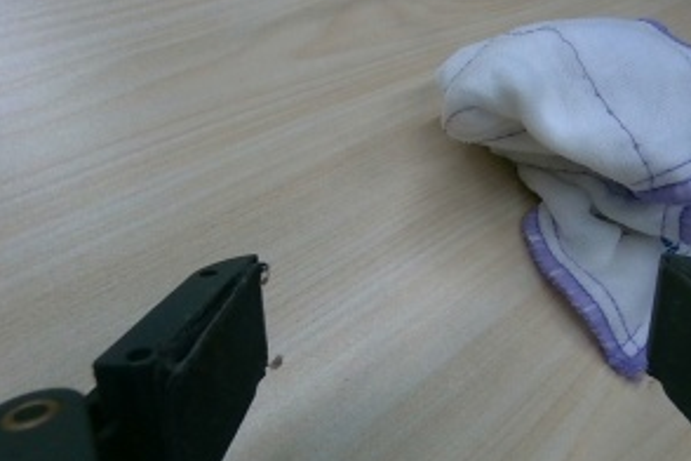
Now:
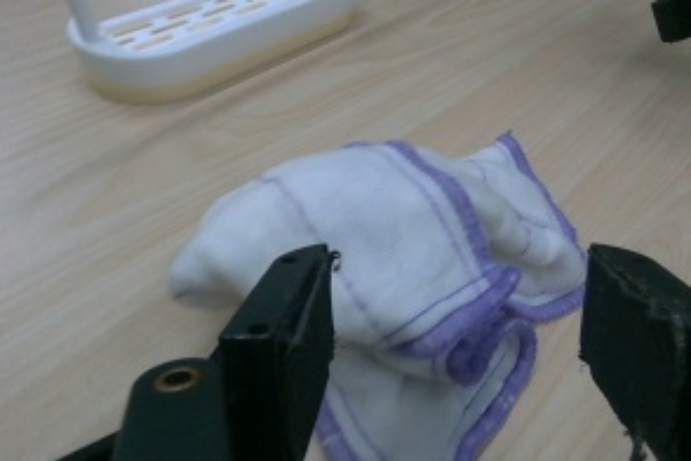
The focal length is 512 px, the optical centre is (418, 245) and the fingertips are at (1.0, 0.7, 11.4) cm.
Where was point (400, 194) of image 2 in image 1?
[669, 58]
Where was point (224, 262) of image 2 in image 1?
[518, 83]
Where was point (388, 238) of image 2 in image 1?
[657, 95]
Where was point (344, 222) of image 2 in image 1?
[618, 73]
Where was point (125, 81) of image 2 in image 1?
out of view
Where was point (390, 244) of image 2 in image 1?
[659, 100]
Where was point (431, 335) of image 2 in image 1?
out of view
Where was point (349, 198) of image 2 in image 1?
[623, 53]
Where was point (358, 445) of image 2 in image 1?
[584, 279]
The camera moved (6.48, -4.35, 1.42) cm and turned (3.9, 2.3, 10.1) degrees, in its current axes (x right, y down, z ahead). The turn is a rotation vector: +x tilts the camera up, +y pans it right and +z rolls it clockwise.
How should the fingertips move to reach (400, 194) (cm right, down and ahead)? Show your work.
Match in image 1: (669, 58)
Lens distortion: small
Without the rotation = (669, 58) rotated by (-3.9, -2.3, -10.1) degrees = (606, 62)
Shift in x = 606 - 400 = 206 px
Pixels from centre = 606 - 418 = 188 px
Depth = (focal length * move right - pixels from centre * move ahead) / shift = (512 * 6.48 - 188 * 1.42) / 206 = (3317.76 - 266.96) / 206 = 3050.8 / 206 = 14.8 cm
Right of the camera = (x - centre x) * depth / focal length = (400 - 418) * 14.8 / 512 = -0.5 cm
Down from the camera = (y - centre y) * depth / focal length = (194 - 245) * 14.8 / 512 = -1.5 cm
Offset = (right, down, depth) - fingertips = (-0.5, -1.5, 14.8) - (1.0, 0.7, 11.4) = (-1.5, -2.2, 3.4) cm
Between the fingers? no
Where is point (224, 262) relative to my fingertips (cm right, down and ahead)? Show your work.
Match in image 1: (518, 83)
Lens distortion: small
Without the rotation = (518, 83) rotated by (-3.9, -2.3, -10.1) degrees = (469, 109)
Shift in x = 469 - 224 = 245 px
Pixels from centre = 469 - 418 = 51 px
Depth = (focal length * move right - pixels from centre * move ahead) / shift = (512 * 6.48 - 51 * 1.42) / 245 = (3317.76 - 72.42) / 245 = 3245.34 / 245 = 13.2 cm
Right of the camera = (x - centre x) * depth / focal length = (224 - 418) * 13.2 / 512 = -5.0 cm
Down from the camera = (y - centre y) * depth / focal length = (262 - 245) * 13.2 / 512 = 0.4 cm
Offset = (right, down, depth) - fingertips = (-5.0, 0.4, 13.2) - (1.0, 0.7, 11.4) = (-6.0, -0.3, 1.8) cm
Between the fingers? no
